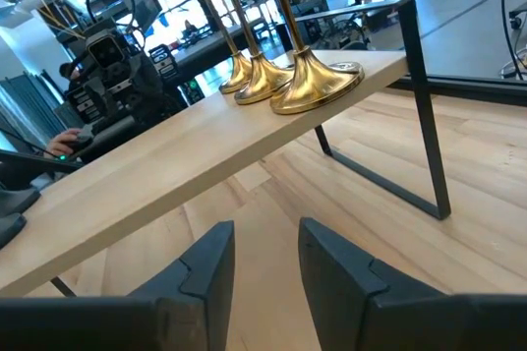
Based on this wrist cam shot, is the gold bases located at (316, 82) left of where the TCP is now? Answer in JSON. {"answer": false}
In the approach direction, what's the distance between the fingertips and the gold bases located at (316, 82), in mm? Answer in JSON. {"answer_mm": 118}
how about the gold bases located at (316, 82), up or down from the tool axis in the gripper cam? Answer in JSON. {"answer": "up"}
